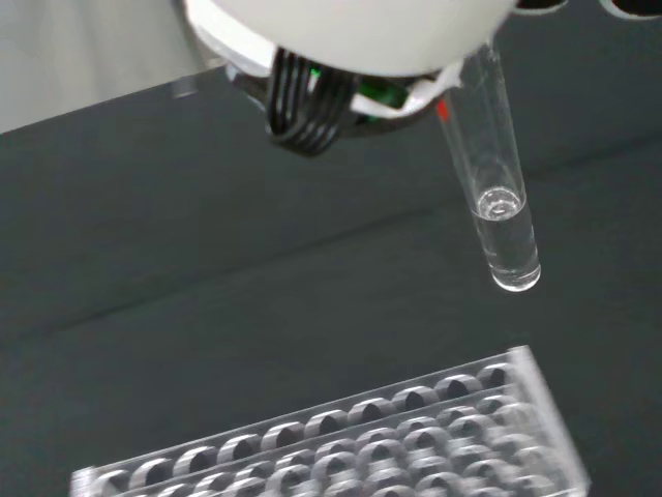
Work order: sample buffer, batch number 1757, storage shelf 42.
Input: What is the distance between the camera and the surface at (x=60, y=153)?
Output: 688 mm
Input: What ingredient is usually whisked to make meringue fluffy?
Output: Egg whites
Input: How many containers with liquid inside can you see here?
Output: There is one.
Input: In terms of depth, which comes first from the camera: the surface at (x=413, y=464) or the surface at (x=81, y=270)?
Output: the surface at (x=413, y=464)
Input: From this vantage point, how far off is the rack at pixel (x=413, y=436)?
Output: 391 mm
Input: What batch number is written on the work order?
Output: 1757
Input: Okay, the surface at (x=133, y=193) versus the surface at (x=417, y=476): which one's closer to the camera?
Output: the surface at (x=417, y=476)
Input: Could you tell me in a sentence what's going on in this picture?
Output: A clear test tube partly filled with a colourless liquid is held at a tilt beside a white device, above a dark surface with a transparent rack full of round holes.
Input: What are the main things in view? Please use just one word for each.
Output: Tube, liquid, rack, cable, surface
